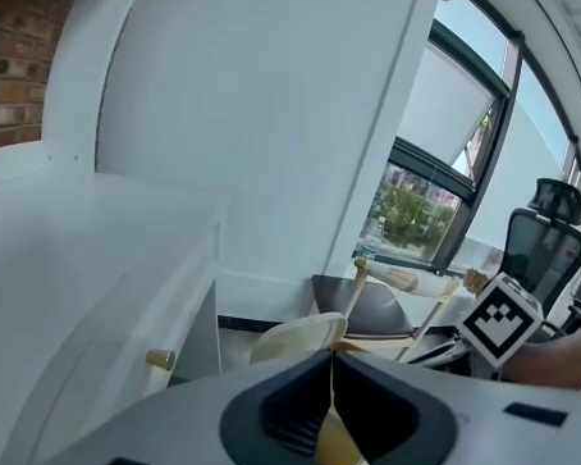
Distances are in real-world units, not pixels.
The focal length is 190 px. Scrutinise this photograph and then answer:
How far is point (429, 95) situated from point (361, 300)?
130.4cm

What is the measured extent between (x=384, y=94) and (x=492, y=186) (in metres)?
1.253

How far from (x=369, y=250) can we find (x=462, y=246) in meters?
1.048

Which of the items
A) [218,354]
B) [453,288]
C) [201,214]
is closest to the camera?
[201,214]

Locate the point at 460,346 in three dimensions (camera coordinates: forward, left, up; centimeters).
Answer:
(14.3, -18.9, -12.8)

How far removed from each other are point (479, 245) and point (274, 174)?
1.789m

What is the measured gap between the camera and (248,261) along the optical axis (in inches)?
32.31

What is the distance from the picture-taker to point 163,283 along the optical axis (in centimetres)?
18.9

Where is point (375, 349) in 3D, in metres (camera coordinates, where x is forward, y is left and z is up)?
(0.531, -0.274, -0.390)

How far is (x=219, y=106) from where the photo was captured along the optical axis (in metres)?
0.624

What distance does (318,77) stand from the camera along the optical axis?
594mm

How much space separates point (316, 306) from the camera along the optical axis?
0.678 metres

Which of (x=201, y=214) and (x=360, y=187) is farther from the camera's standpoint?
(x=360, y=187)

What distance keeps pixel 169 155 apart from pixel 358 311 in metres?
0.900

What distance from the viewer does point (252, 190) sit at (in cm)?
72.7

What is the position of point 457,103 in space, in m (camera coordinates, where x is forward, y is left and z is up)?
(0.895, -1.060, 0.931)

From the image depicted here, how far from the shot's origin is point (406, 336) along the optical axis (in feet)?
1.778

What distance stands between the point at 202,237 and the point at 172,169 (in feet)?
1.810

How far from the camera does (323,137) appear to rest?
0.668 meters

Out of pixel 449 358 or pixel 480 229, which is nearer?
pixel 449 358

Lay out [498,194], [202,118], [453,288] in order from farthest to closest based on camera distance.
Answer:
[498,194], [202,118], [453,288]

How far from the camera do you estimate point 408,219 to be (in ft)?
3.785

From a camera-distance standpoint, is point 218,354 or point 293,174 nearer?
point 218,354
